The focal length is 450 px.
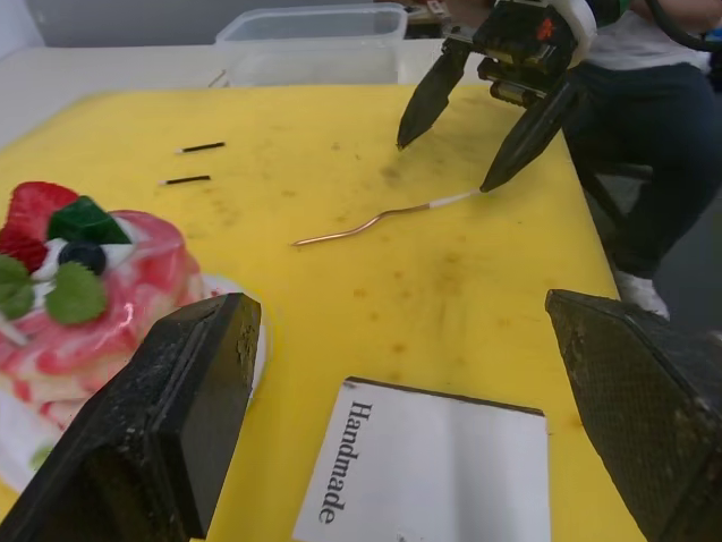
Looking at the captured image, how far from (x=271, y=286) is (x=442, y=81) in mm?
184

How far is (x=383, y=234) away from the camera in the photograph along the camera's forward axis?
0.27 meters

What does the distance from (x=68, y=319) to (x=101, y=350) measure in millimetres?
14

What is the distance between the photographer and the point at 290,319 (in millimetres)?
227

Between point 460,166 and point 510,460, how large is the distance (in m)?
0.22

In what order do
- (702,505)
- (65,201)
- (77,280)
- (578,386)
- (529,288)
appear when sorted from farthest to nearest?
(529,288) → (65,201) → (77,280) → (578,386) → (702,505)

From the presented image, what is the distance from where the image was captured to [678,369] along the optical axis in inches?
2.43

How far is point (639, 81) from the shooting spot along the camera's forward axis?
0.89 metres

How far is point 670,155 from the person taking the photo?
889 mm

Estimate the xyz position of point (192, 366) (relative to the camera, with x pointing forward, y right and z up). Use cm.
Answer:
(6.7, -2.5, -1.4)

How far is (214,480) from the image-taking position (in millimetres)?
71

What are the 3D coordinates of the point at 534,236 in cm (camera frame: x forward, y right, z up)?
(26.1, 10.1, 1.9)

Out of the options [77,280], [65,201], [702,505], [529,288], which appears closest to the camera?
[702,505]

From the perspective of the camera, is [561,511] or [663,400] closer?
[663,400]

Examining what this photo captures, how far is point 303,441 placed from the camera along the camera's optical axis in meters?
0.18

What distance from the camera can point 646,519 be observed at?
68mm

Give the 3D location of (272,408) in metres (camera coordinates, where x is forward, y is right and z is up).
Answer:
(0.192, -0.038, -0.059)

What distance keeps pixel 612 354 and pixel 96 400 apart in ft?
0.27

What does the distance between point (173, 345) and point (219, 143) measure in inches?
13.46

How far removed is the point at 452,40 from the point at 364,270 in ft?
0.54

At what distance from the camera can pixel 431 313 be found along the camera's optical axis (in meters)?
0.22

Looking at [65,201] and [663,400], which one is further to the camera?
[65,201]

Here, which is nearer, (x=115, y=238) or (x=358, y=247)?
(x=115, y=238)
